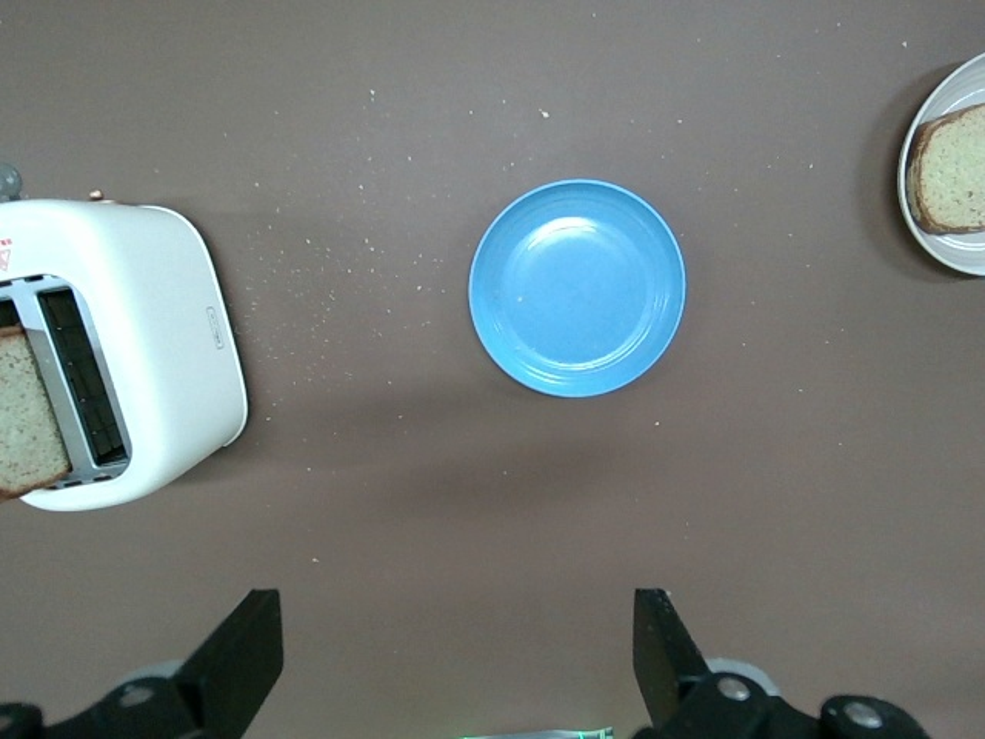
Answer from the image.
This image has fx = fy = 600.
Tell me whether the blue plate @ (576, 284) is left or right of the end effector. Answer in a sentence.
The side of the gripper that the blue plate @ (576, 284) is on is the right.

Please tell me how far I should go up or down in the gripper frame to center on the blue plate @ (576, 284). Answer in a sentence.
The up/down offset of the blue plate @ (576, 284) from the tool axis, in the gripper's own frame, is 11 centimetres up.

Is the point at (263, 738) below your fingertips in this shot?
Yes.

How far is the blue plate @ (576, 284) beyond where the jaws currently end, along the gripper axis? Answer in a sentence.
For the fingertips to be even with the blue plate @ (576, 284), the arm must advance 40 centimetres.

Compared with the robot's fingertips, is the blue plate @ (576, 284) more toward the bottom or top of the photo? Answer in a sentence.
The blue plate @ (576, 284) is nearer the top of the photo than the robot's fingertips.

